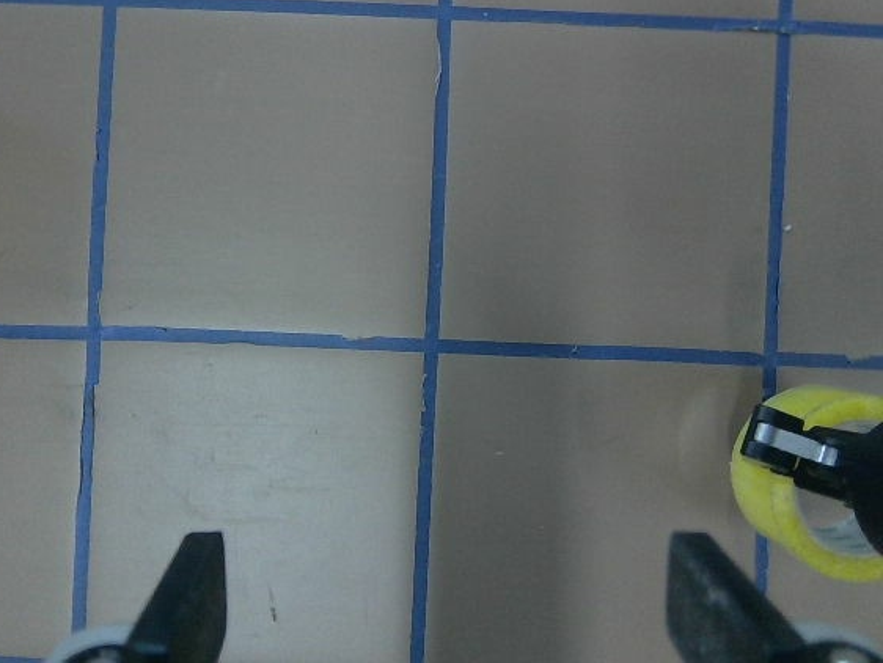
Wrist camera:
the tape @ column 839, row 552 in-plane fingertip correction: right 24 cm / down 11 cm
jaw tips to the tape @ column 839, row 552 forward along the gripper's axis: 23 cm
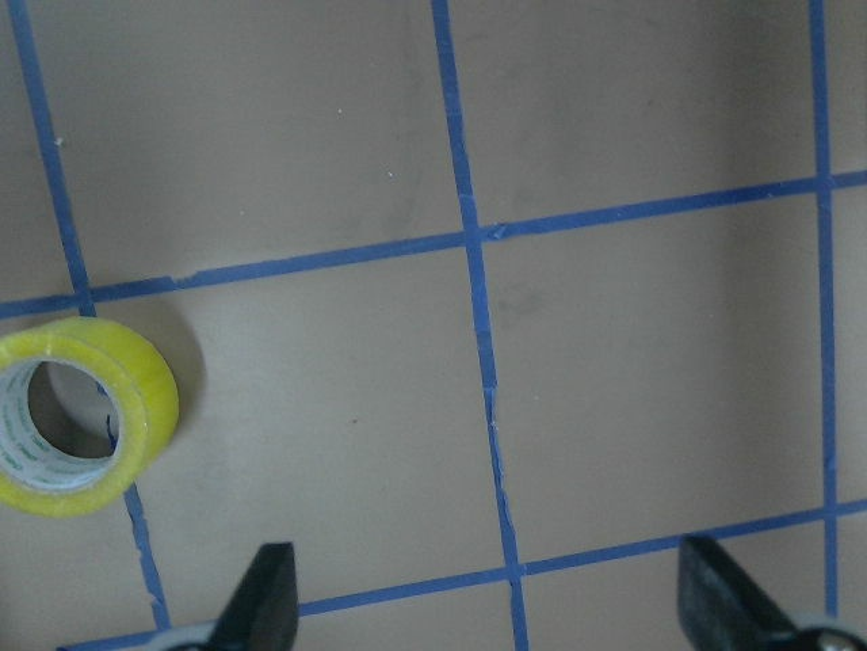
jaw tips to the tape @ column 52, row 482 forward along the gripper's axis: 21 cm
